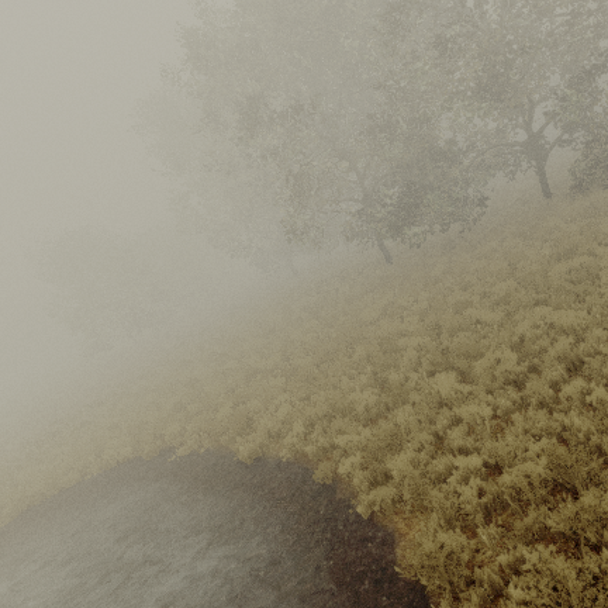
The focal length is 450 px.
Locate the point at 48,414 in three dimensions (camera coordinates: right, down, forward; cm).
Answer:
(-1550, 678, 2958)

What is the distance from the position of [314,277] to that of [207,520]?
25654mm

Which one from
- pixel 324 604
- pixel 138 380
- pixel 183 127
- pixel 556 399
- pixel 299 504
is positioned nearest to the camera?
pixel 324 604

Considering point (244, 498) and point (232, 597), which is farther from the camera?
point (244, 498)

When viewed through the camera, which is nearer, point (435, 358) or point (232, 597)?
point (232, 597)

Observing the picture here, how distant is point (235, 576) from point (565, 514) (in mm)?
4932

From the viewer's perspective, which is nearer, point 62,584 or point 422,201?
point 62,584

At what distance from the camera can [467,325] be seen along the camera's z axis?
11122 millimetres

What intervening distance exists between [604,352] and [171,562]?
835 cm

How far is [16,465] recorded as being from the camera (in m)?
19.1

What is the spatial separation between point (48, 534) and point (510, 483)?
39.6ft

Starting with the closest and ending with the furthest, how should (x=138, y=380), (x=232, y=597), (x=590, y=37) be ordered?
(x=232, y=597) < (x=590, y=37) < (x=138, y=380)

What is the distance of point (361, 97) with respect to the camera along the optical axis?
2531 cm

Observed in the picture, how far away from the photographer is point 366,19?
20.4m

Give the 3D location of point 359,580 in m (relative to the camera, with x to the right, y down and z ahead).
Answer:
(0.74, 3.54, 5.77)

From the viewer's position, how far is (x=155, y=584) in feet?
26.3

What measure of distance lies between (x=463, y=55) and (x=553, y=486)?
1498cm

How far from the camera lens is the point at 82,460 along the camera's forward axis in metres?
15.9

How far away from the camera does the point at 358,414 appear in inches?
375

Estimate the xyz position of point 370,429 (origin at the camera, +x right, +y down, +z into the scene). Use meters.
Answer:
(1.38, 2.53, 8.99)
